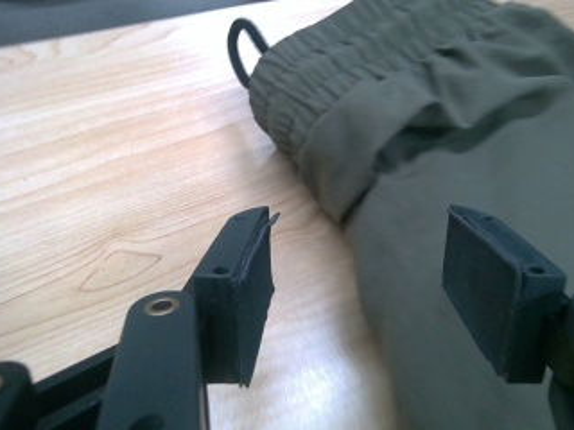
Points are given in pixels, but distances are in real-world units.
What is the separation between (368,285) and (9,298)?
5.31 inches

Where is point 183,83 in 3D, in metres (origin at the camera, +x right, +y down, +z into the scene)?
(-0.061, -0.079, 0.239)

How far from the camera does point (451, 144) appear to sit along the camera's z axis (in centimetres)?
18.3

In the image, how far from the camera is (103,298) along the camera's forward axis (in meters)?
0.154

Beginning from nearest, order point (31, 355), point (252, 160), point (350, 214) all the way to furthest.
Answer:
point (31, 355) < point (350, 214) < point (252, 160)

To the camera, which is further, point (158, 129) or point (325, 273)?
point (158, 129)

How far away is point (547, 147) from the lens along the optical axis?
18.5 centimetres

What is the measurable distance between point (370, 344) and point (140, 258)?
0.099 metres

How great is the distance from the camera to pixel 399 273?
144 mm

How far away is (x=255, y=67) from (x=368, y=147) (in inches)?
2.87

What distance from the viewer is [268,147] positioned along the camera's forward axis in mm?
209

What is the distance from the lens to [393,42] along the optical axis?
19.8cm

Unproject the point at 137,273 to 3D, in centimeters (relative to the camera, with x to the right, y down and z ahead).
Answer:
(-6.0, 2.3, 16.1)

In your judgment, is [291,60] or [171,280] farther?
[291,60]

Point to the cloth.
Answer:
(519,135)

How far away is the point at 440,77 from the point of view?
18.7cm

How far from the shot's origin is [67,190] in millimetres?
185

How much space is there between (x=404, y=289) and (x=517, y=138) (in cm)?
10.9
